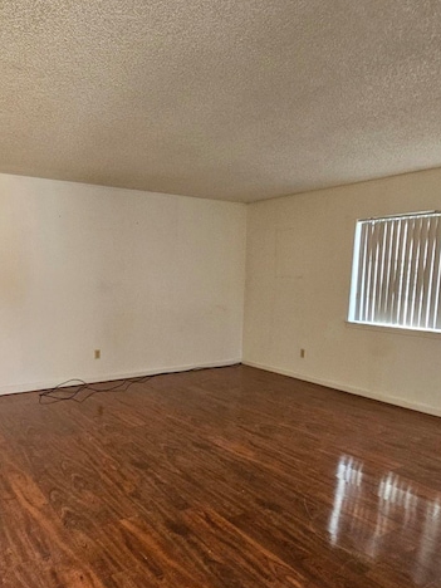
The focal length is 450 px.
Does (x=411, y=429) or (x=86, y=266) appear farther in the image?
(x=86, y=266)

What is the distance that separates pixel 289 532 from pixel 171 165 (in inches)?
134

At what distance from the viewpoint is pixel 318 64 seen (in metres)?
2.42

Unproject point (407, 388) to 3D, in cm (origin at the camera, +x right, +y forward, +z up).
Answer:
(192, 466, -101)

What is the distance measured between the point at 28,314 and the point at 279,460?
324 centimetres

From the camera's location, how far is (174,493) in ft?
8.56

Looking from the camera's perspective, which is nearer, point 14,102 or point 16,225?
point 14,102

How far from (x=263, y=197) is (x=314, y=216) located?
0.83 meters

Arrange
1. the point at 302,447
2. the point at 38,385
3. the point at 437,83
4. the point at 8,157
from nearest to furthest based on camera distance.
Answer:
the point at 437,83
the point at 302,447
the point at 8,157
the point at 38,385

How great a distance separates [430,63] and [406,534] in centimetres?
239

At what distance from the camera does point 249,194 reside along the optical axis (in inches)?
233

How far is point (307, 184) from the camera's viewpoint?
5311 millimetres

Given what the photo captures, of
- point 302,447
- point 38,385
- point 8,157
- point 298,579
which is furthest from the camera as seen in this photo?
point 38,385

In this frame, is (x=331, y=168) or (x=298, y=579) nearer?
(x=298, y=579)

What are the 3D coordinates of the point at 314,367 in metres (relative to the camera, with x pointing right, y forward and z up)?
(1.17, 5.63, -0.95)

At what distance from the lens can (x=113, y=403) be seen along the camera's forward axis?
4.45m

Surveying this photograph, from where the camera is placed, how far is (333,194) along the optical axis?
550 centimetres

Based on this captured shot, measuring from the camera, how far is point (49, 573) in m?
1.82

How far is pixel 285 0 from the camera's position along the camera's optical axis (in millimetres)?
1898

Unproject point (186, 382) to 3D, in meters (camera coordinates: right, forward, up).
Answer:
(-0.43, 5.45, -1.12)

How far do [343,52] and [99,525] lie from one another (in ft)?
8.65

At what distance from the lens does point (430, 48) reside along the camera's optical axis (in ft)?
7.48

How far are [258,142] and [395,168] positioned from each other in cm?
164
